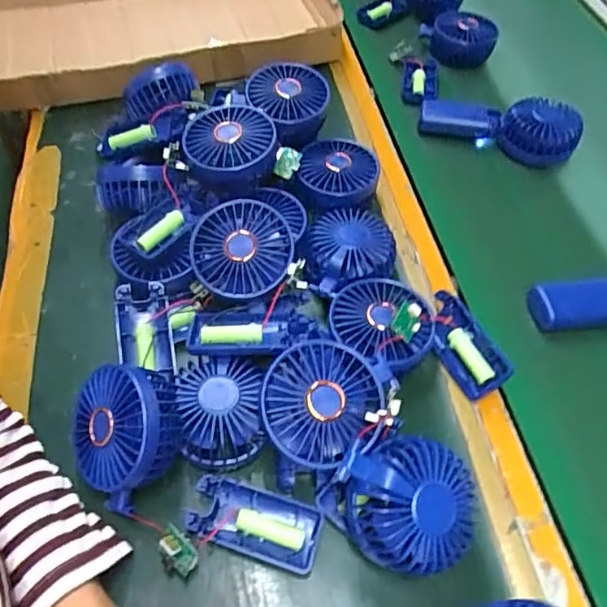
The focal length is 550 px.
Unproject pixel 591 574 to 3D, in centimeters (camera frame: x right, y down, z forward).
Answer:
(25.4, 24.0, 51.0)

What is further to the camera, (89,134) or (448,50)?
(448,50)

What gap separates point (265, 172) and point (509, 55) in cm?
56.5

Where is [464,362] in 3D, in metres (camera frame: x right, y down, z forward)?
(0.133, 0.050, 0.472)

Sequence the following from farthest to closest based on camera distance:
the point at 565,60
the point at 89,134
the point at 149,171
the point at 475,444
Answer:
the point at 565,60 > the point at 89,134 > the point at 149,171 > the point at 475,444

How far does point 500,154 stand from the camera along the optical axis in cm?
69.2

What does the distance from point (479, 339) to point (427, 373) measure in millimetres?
53

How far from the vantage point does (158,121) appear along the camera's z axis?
1.854 feet

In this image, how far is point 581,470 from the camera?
1.796ft

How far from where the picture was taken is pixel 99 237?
0.57 metres

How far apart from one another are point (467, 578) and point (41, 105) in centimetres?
68.0

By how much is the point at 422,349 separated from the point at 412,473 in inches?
4.73

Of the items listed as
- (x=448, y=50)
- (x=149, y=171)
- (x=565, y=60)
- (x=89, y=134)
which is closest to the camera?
(x=149, y=171)

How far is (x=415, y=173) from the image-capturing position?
0.74m

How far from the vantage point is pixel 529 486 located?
42.9cm

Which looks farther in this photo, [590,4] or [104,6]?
[590,4]

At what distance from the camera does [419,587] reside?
389 mm

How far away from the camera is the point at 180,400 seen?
0.41 metres

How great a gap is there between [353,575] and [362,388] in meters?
0.13

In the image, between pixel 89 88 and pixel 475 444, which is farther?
pixel 89 88

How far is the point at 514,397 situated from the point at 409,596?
0.26 m

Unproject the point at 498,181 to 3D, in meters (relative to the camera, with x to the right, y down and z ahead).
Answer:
(0.239, -0.150, 0.700)

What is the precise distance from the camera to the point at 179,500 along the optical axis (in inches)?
16.20
